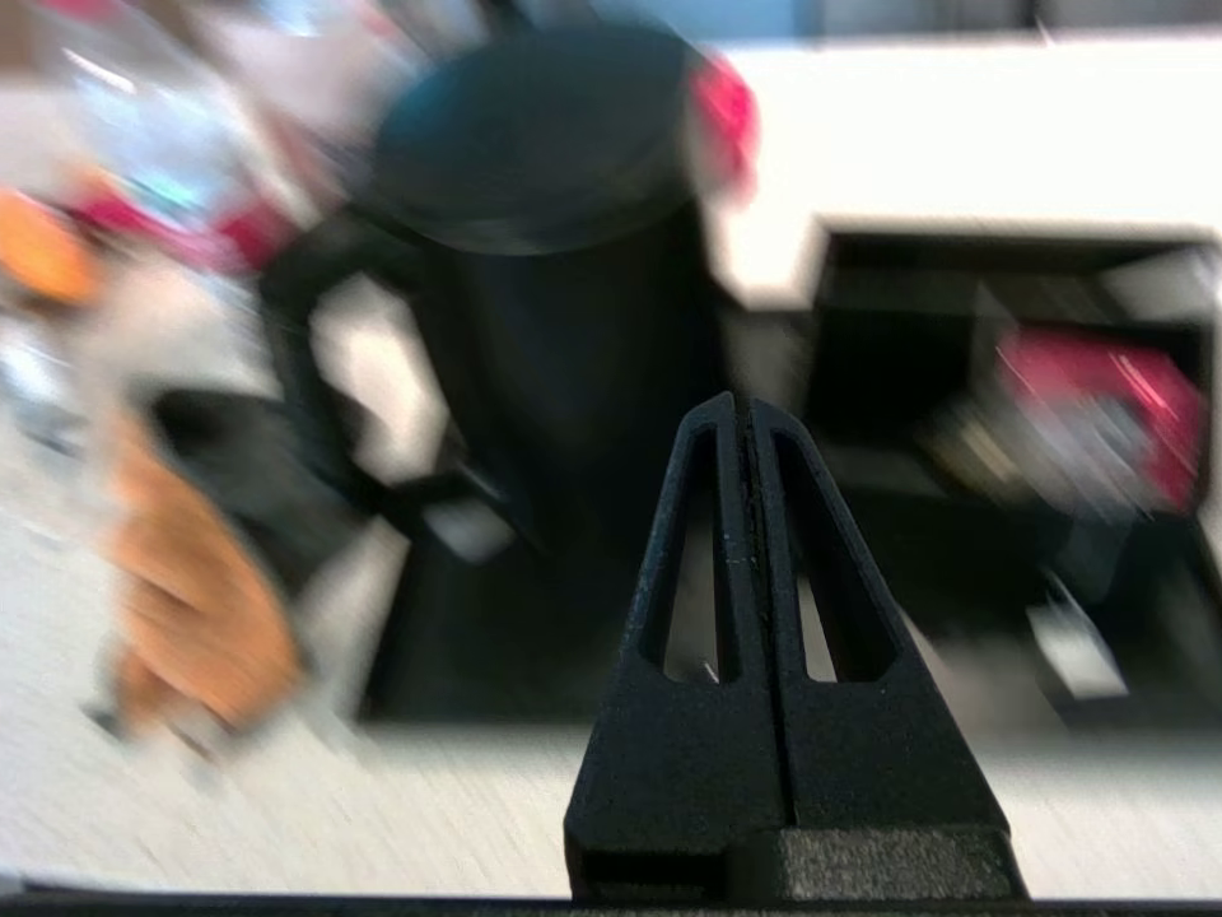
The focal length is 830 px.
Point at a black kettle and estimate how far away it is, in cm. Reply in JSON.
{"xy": [518, 220], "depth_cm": 23.7}
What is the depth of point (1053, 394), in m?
0.339
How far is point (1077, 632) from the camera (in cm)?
33.8
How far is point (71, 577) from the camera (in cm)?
42.1
